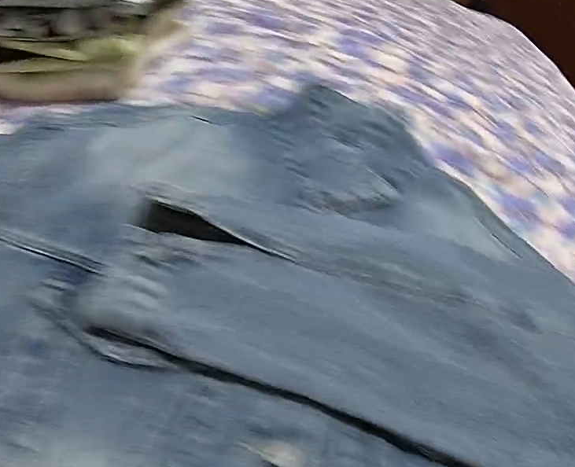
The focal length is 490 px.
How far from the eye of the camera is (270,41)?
0.653 meters

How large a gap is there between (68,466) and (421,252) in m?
0.297

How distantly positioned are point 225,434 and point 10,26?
1.437ft

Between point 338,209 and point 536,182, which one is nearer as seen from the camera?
point 338,209

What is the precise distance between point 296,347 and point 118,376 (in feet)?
0.350

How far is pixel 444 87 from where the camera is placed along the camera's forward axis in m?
0.685

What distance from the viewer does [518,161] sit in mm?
588

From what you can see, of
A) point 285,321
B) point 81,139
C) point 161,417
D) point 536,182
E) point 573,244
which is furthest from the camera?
point 536,182

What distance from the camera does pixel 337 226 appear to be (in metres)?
0.375

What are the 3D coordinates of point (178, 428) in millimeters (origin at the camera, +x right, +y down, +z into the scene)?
(-57, 101, 234)

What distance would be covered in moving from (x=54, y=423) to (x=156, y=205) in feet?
0.570

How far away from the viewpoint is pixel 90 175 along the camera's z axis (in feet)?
1.171

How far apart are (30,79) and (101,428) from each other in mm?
394

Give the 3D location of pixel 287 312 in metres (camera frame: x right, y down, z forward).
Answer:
(0.000, 0.050, 0.305)

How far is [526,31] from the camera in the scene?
2.407 meters

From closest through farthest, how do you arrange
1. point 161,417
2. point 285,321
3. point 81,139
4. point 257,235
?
point 161,417 < point 285,321 < point 257,235 < point 81,139

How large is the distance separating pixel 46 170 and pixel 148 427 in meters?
0.230

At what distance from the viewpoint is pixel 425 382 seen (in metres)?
0.295

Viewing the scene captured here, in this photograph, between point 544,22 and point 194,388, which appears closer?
point 194,388

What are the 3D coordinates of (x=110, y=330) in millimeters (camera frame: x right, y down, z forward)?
(-101, 54, 260)

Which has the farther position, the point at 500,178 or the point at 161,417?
the point at 500,178

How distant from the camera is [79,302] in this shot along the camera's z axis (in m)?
0.274

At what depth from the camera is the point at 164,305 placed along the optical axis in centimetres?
27.7
